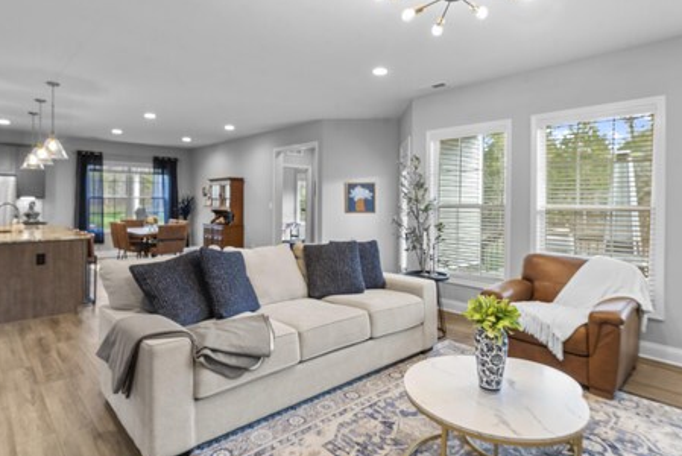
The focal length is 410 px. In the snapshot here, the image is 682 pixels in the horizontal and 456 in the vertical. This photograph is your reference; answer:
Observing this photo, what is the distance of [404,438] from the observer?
2.35 meters

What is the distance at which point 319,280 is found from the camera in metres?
3.49

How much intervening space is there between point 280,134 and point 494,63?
4681mm

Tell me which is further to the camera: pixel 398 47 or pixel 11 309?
pixel 11 309

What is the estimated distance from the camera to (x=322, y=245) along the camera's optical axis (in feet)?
12.1

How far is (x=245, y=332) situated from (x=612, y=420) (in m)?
2.27

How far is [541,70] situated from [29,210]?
28.0ft

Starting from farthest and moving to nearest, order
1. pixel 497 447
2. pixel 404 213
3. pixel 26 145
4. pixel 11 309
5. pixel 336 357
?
pixel 26 145 → pixel 404 213 → pixel 11 309 → pixel 336 357 → pixel 497 447

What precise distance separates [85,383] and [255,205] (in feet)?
18.8

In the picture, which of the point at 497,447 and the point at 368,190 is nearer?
the point at 497,447

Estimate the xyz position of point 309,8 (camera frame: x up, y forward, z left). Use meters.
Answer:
(1.59, 2.82, 0.23)

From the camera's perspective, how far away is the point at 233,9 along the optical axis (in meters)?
2.87

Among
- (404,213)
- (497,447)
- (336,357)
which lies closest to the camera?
(497,447)

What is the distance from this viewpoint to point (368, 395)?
111 inches

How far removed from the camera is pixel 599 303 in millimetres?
3134

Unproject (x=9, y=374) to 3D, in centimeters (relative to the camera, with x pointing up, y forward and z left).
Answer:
(-107, 316, 246)

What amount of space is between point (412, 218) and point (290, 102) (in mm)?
2359

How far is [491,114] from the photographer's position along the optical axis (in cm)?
444

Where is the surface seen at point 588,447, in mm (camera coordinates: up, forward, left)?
(-1165, 2267, -1330)

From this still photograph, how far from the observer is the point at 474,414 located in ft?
5.83

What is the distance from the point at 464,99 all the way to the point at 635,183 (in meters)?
1.97

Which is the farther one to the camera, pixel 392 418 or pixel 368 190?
pixel 368 190

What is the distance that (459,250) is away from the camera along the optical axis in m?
4.91
